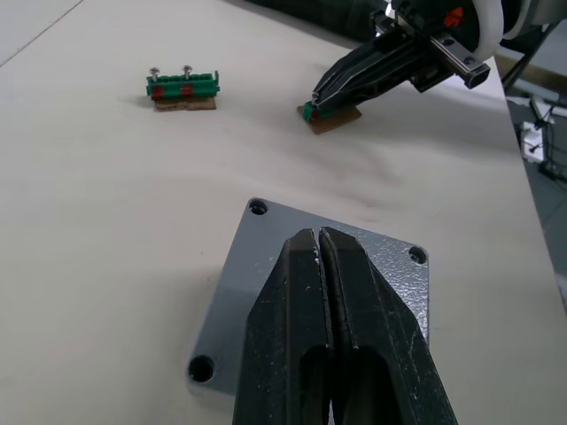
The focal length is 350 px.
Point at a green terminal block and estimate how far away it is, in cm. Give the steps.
Position in the image: (175, 88)
Edge pixels: (147, 84), (218, 84)
Span in the image = 218 - 147 = 71 px
True span ≈ 4.7 cm
Distance = focal length · true span / span in the image = 350 · 4.7 / 71 = 23.2 cm
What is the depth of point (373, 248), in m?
0.134
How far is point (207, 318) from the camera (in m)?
0.113
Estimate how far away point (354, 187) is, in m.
0.230
